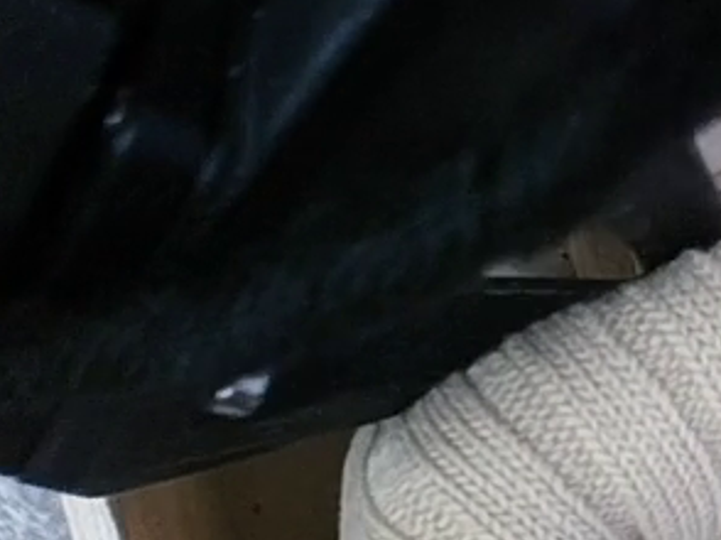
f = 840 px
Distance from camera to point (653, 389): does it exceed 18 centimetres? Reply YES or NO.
NO.
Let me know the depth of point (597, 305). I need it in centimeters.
8
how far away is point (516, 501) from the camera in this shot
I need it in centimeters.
7
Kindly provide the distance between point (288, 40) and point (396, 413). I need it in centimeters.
5
